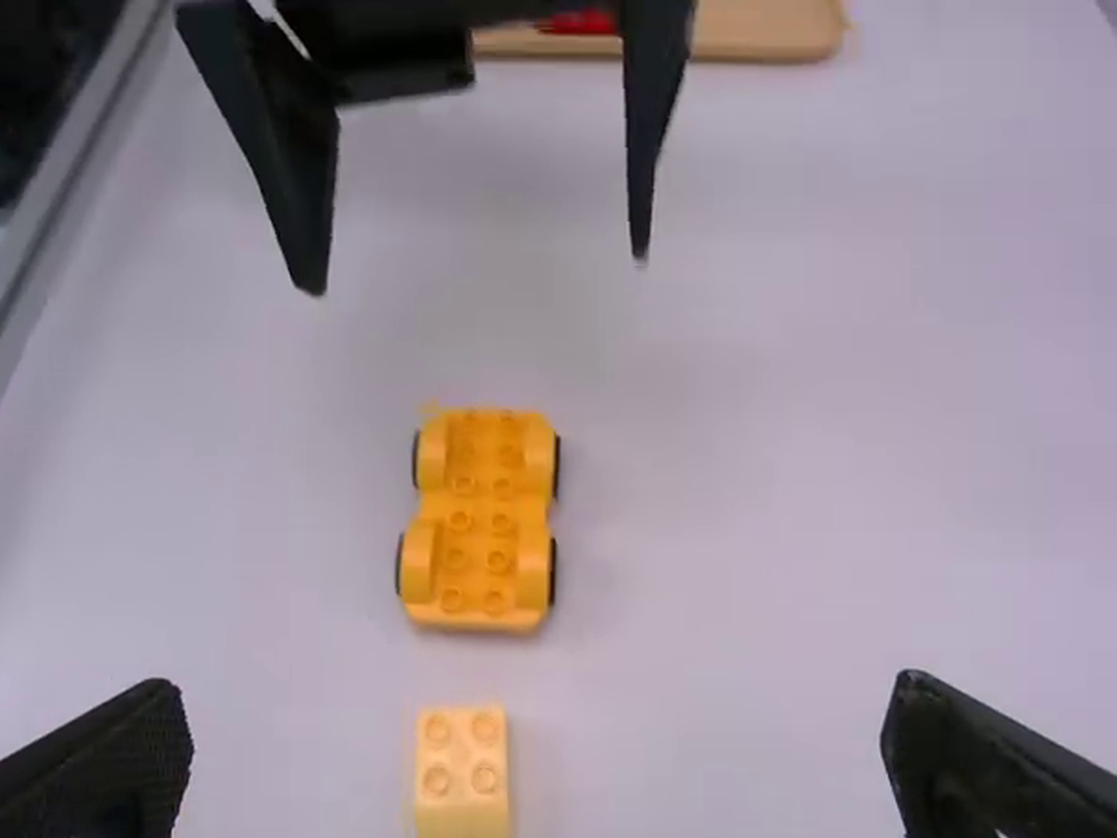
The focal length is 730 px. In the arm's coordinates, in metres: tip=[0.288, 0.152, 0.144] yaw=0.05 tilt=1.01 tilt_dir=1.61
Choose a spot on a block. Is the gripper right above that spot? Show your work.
Block: at (462, 742)
Where the gripper would land: (522, 831)
Offset right in the picture ≈ -0.022 m
Offset up in the picture ≈ 0.026 m
Picture right, in the arm's axes = (cos(yaw), sin(yaw)) = (cos(0.05), sin(0.05)) = (0.999, 0.050)
Picture up, in the arm's axes = (-sin(yaw), cos(yaw)) = (-0.050, 0.999)
Move = offset right × picture right + offset up × picture up = -0.022 × (0.999, 0.050) + 0.026 × (-0.050, 0.999) = (-0.023, 0.025) m
Goal = tip + move = (0.288, 0.152) + (-0.023, 0.025) = (0.265, 0.177) m
Length of the move = √((-0.023)² + 0.025²) = 0.034 m
Lined up (within 0.02 m)? 0.034 ≥ 0.02, so no
